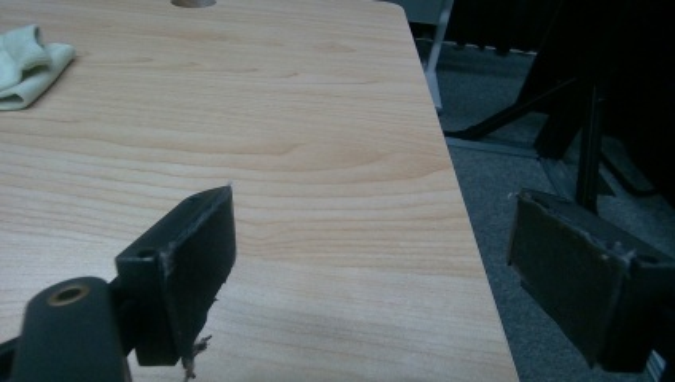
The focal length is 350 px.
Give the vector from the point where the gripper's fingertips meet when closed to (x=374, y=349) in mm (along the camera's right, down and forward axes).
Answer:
(5, 50, 11)

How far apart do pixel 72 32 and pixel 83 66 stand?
77 millimetres

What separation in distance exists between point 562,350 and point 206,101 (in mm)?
804

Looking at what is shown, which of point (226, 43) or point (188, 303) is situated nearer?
point (188, 303)

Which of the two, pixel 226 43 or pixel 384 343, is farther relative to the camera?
pixel 226 43

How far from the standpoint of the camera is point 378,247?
6.22 inches

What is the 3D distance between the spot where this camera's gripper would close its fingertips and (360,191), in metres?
0.072

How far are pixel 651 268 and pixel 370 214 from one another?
119mm

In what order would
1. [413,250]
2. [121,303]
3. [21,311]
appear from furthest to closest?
[413,250] → [21,311] → [121,303]

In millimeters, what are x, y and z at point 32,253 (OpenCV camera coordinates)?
(-123, 26, 139)

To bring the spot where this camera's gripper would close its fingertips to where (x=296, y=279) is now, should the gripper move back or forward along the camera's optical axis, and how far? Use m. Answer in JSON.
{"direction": "forward", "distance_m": 0.029}

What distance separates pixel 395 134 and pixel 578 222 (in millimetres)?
160

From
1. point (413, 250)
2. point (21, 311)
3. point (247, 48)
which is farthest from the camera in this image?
point (247, 48)

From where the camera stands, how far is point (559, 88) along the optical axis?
1005 millimetres

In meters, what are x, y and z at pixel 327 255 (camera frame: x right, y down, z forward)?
(-0.004, 0.028, 0.152)

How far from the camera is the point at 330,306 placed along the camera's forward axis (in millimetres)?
134

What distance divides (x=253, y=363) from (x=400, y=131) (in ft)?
0.546

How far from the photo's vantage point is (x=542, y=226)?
0.267ft

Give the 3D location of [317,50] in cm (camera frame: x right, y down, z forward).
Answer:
(-1.8, -13.1, 32.2)

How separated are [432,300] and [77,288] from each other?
119 millimetres

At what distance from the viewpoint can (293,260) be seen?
14.8 centimetres

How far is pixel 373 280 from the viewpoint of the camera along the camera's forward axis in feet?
0.474

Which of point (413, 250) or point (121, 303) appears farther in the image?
point (413, 250)

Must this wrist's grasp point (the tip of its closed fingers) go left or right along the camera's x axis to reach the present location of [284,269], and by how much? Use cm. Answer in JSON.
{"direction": "left", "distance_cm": 3.1}

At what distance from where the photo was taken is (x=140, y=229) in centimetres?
15.2

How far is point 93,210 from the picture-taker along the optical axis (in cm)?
15.8

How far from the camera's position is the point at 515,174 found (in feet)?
3.623
